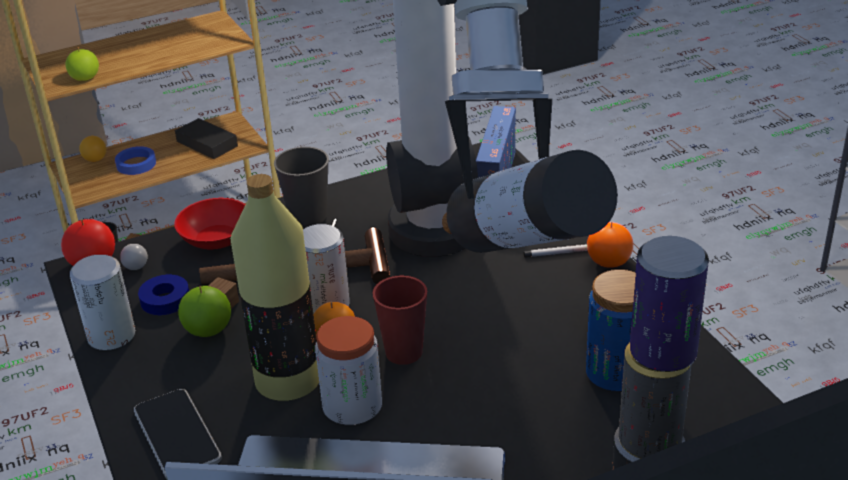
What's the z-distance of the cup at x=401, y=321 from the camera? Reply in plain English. 1.51 m or so.
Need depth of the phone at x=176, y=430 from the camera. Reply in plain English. 1.46 m, roughly.
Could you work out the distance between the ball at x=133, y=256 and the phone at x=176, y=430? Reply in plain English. Approximately 0.37 m.
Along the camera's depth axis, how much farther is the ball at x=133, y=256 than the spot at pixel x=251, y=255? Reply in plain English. The gap is 0.35 m.
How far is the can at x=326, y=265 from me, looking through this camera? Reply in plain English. Depth: 1.59 m.
